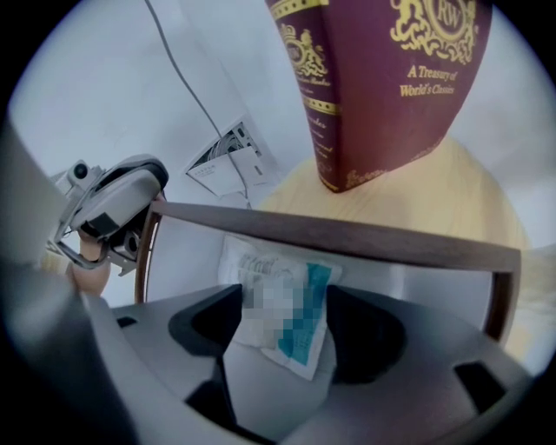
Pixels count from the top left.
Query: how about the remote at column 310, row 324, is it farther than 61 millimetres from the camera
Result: not in view
Query: how far away is the surface at column 337, row 275 from the camera in this shot
Result: 92 millimetres
Query: Estimate how far from the lens the surface at column 225, row 196 is.
Result: 617 millimetres
Query: Straight-line distance, the surface at column 322, row 142 to the box at column 347, row 236?
Result: 75 millimetres
